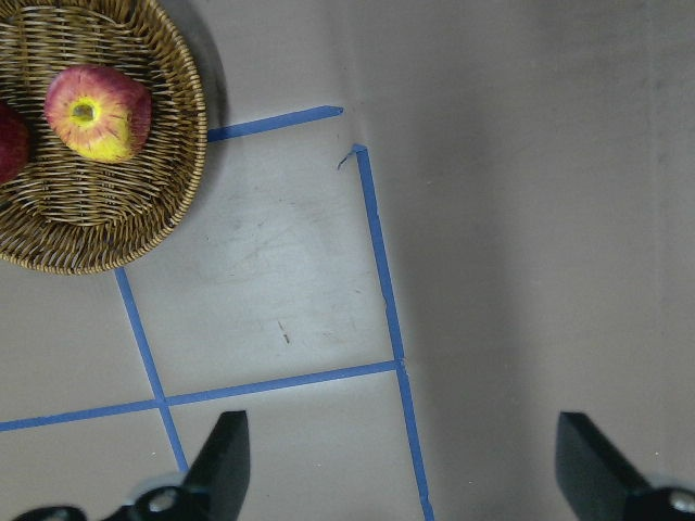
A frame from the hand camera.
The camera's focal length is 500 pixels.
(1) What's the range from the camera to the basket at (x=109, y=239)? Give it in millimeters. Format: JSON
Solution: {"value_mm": 426}
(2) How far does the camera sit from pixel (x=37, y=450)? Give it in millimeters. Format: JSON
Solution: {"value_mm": 499}
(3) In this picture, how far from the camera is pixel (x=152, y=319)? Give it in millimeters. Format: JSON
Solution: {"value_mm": 460}
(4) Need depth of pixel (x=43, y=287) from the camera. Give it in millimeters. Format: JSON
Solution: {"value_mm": 454}
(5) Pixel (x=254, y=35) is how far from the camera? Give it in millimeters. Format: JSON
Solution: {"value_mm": 397}
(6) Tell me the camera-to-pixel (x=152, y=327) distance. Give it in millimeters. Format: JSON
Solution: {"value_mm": 462}
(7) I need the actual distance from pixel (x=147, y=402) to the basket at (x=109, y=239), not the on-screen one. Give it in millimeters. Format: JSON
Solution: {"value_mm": 165}
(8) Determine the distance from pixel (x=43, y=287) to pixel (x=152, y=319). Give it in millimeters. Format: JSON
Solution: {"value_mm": 101}
